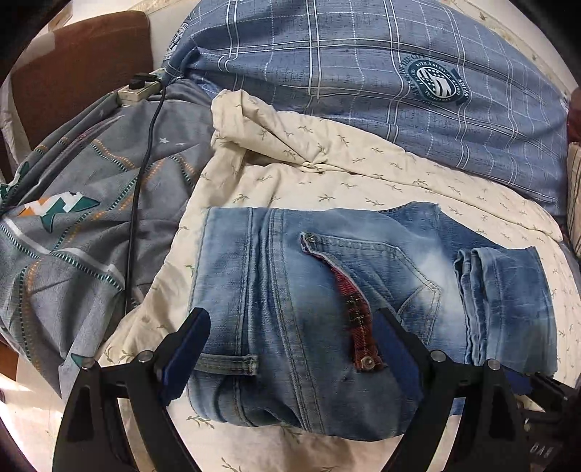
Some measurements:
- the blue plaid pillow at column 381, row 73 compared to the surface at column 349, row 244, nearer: The surface at column 349, row 244.
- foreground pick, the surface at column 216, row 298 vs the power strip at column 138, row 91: The surface at column 216, row 298.
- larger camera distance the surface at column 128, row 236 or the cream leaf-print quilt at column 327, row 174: The cream leaf-print quilt at column 327, row 174.
